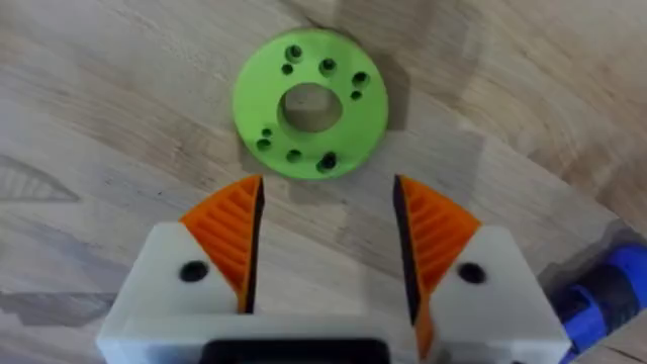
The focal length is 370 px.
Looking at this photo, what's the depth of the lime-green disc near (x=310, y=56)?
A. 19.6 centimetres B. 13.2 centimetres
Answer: A.
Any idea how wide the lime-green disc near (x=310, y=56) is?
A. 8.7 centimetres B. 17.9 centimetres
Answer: A.
